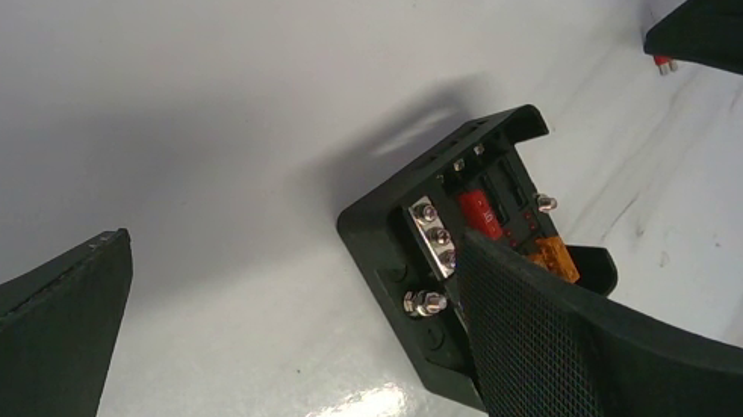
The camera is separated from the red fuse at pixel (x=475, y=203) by 21.4 cm.
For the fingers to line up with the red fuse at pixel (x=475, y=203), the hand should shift 7.2 cm to the right.
